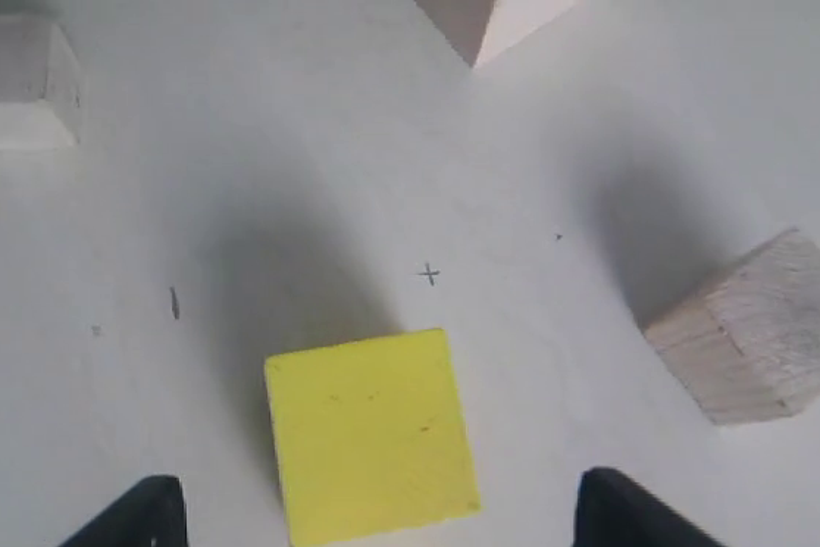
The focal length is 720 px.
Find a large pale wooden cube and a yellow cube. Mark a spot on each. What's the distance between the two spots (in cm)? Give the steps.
Large pale wooden cube: pixel (754, 344), depth: about 25.7 cm
Yellow cube: pixel (369, 430), depth: about 22.8 cm
Difference across the image: about 13.8 cm
Depth difference = 25.7 - 22.8 = 2.9 cm
Distance = sqrt(difference across the image^2 + depth difference^2) = sqrt(13.8^2 + 2.9^2) = 14.1 cm
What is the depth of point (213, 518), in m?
0.278
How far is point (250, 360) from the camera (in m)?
0.293
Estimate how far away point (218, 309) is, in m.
0.298
